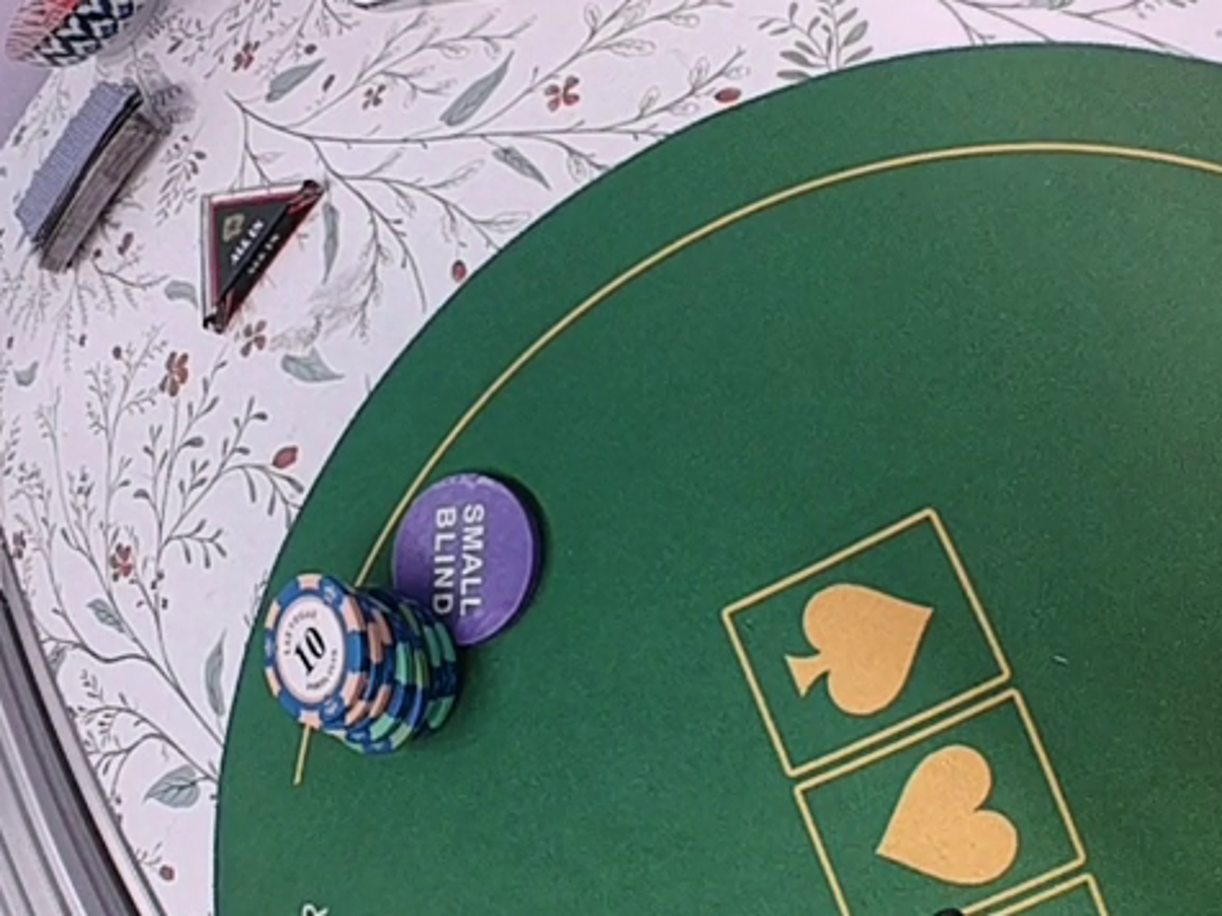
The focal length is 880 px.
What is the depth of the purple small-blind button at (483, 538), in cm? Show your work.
Real size ≈ 3.9 cm
Edges: (428, 604), (519, 495)
Size in the image = √((519 − 428)² + (604 − 495)²) = 142 px
Distance from the camera = focal length × real size ÷ size in the image = 880 × 3.9 ÷ 142 = 24.2 cm
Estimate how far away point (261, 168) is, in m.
0.321
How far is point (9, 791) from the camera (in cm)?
32.2
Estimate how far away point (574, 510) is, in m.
0.228
